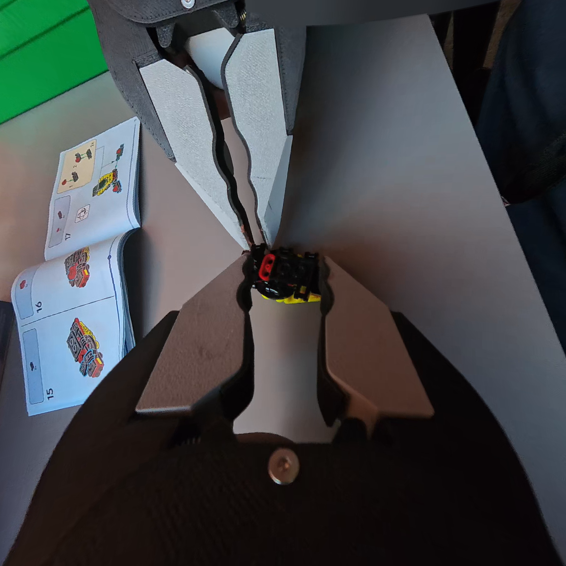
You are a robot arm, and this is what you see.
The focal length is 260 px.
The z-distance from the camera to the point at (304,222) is 18 centimetres.
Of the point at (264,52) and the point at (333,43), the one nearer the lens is the point at (264,52).
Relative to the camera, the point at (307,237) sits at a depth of 17 centimetres.
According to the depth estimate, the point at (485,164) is 15 centimetres from the camera.
